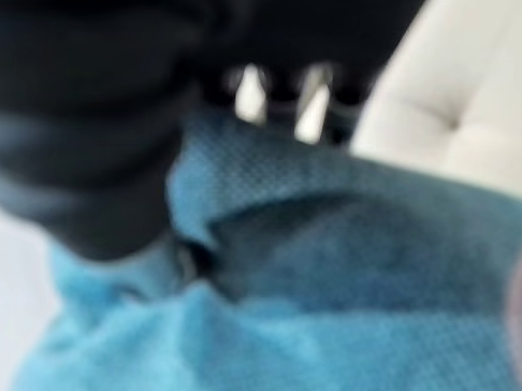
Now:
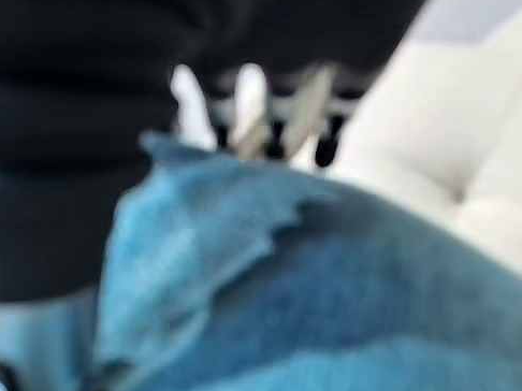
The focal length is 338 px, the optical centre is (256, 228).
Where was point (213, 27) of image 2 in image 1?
on the gripper
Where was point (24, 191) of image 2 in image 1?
on the gripper
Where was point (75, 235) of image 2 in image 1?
on the gripper
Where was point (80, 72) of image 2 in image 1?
on the gripper
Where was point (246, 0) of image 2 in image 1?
on the gripper
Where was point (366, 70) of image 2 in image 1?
on the gripper
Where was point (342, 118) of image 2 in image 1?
on the gripper
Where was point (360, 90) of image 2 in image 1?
on the gripper
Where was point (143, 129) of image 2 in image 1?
on the gripper
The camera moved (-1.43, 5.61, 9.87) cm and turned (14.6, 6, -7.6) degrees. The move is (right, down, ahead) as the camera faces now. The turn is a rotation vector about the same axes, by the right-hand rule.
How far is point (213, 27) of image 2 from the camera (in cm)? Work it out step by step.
Same point in image 1: it moves with the camera, so can't triangulate
Depth ≈ 6.3 cm
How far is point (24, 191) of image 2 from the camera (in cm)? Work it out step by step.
Same point in image 1: it moves with the camera, so can't triangulate
Depth ≈ 5.4 cm
